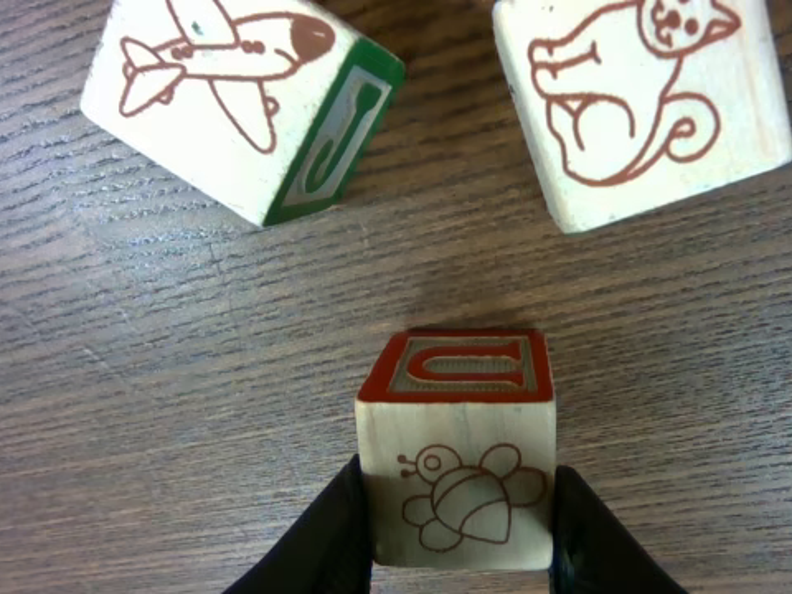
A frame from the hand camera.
Tell me the distance from the viewpoint to the cat cube near <642, 76>. (in centimetres) Number only.
Answer: 6.4
For the tool to point directly at the cat cube near <642, 76>, does it move up or down in the camera picture?
Answer: up
Is the cat cube near <642, 76> located on the left relative to the gripper in this image?
Answer: no
